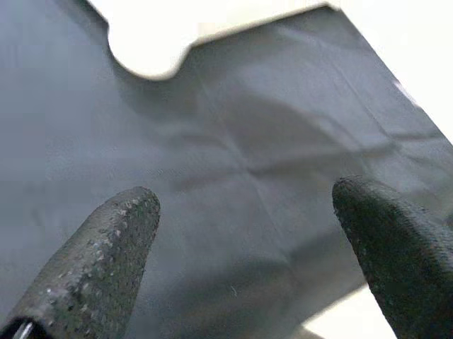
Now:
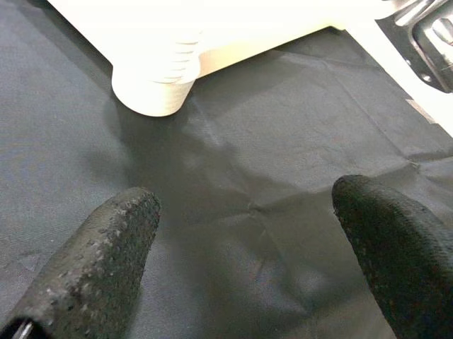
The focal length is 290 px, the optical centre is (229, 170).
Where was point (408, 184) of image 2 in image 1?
[389, 160]
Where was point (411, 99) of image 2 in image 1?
[398, 82]
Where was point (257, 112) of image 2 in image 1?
[251, 82]
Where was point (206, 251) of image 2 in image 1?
[200, 205]
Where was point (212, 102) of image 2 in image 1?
[209, 69]
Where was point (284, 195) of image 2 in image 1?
[274, 161]
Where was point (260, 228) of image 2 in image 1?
[250, 189]
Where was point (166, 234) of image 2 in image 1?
[163, 188]
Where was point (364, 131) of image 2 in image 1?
[351, 109]
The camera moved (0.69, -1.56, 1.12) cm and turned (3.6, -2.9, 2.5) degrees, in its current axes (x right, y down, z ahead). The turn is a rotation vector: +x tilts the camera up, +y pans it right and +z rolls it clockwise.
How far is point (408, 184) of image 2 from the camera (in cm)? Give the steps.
Match in image 1: (389, 160)
Lens distortion: small
Without the rotation = (389, 160) rotated by (-3.6, 2.9, -2.5) degrees = (408, 171)
Shift in y = 171 - 184 = -13 px
Pixels from centre = 171 - 170 = 1 px
Depth = (focal length * move down - pixels from centre * move ahead) / shift = (290 * (-1.56) - 1 * 1.12) / (-13) = (-452.4 - 1.12) / (-13) = -453.52 / (-13) = 34.9 cm
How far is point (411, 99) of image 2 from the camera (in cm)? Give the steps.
Match in image 1: (398, 82)
Lens distortion: small
Without the rotation = (398, 82) rotated by (-3.6, 2.9, -2.5) degrees = (411, 92)
Shift in y = 92 - 99 = -7 px, too small to triangulate
Estimated depth ≈ 47.6 cm
